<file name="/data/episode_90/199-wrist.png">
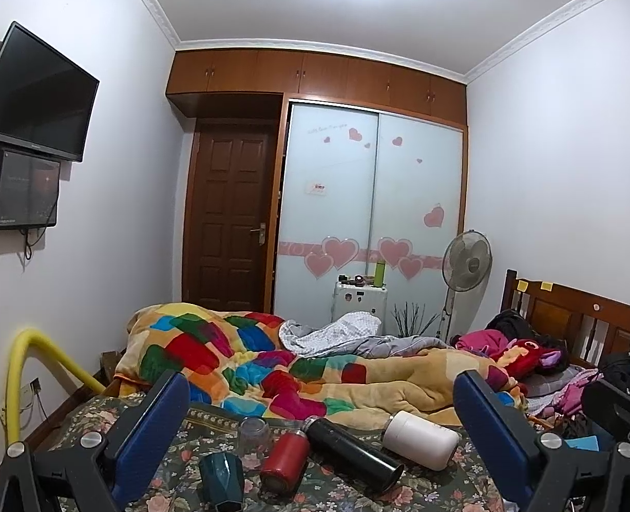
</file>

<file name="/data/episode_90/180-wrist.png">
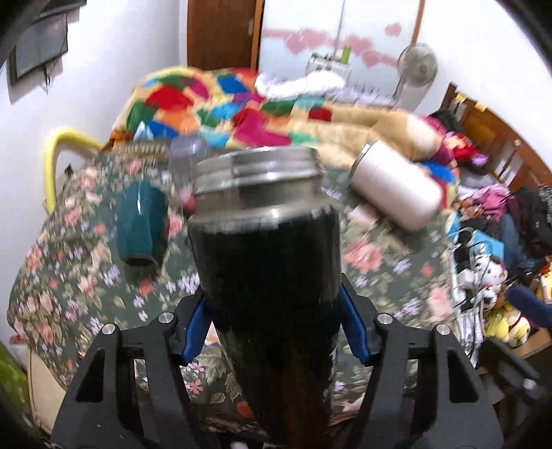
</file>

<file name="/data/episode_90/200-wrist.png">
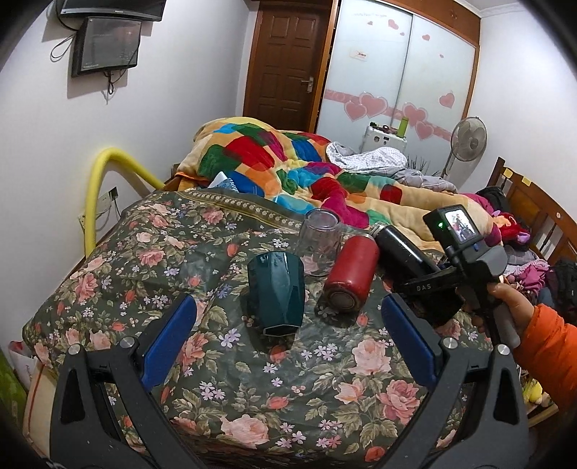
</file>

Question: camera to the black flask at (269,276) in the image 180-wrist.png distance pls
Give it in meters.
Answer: 0.068m

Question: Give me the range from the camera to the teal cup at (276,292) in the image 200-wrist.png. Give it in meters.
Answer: 0.234m

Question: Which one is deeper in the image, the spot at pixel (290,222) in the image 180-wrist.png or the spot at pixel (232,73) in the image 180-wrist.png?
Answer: the spot at pixel (232,73) in the image 180-wrist.png

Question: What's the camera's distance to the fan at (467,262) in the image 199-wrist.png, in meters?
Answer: 1.929m

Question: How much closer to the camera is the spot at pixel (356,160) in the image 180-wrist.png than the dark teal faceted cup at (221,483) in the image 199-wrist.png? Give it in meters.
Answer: 0.069m

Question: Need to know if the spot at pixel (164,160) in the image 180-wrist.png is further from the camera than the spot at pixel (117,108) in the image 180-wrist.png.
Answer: nope

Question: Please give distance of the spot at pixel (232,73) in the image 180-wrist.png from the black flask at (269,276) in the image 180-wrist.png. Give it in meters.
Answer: 1.098m

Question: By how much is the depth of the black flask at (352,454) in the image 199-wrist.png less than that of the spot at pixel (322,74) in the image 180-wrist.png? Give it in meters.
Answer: 0.391m

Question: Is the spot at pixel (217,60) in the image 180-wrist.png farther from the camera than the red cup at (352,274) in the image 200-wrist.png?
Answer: yep

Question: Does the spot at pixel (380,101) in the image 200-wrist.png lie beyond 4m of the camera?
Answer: nope

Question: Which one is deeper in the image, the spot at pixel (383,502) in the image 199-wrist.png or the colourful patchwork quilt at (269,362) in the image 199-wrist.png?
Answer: the colourful patchwork quilt at (269,362) in the image 199-wrist.png

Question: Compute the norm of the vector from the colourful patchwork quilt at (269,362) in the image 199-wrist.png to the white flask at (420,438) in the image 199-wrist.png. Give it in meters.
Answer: 0.670m

